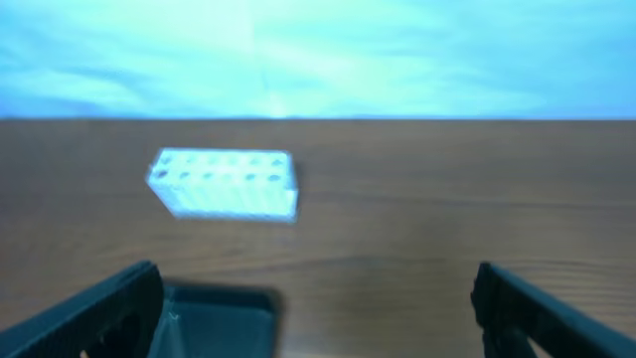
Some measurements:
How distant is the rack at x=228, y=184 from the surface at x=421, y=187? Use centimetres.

approximately 28.1 centimetres

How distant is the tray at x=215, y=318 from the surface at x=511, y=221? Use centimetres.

approximately 41.1 centimetres

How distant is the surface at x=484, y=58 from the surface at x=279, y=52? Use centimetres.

approximately 29.9 centimetres

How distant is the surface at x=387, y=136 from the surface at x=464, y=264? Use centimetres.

approximately 23.8 centimetres

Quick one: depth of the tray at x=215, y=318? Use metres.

approximately 0.389 metres

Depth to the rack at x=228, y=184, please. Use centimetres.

approximately 42.0 centimetres

